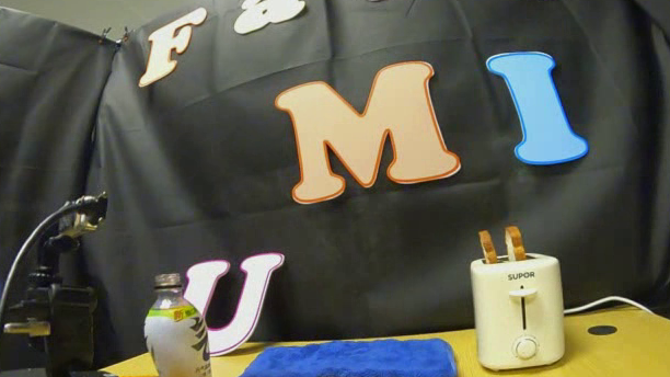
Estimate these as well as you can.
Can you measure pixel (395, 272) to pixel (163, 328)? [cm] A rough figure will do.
59 cm
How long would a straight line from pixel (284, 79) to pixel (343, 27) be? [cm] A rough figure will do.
26 cm
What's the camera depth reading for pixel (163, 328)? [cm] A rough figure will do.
26 cm
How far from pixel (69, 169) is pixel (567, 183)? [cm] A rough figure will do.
167 cm
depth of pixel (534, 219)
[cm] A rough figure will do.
67 cm
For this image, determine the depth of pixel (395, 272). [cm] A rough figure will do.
77 cm
